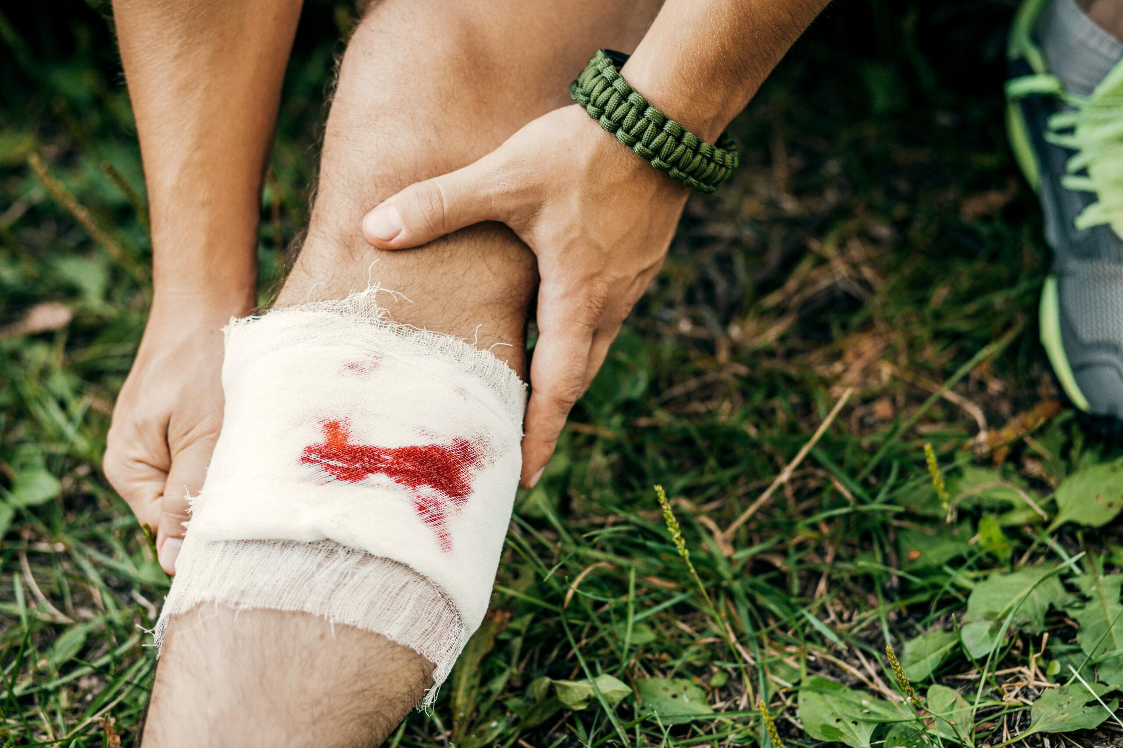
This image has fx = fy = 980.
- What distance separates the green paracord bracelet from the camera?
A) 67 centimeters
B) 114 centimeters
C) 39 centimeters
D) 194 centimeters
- C
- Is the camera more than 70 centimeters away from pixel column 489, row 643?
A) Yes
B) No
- B
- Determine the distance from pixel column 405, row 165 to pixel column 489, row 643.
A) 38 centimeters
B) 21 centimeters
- B
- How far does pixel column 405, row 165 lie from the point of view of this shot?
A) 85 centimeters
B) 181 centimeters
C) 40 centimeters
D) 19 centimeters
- C
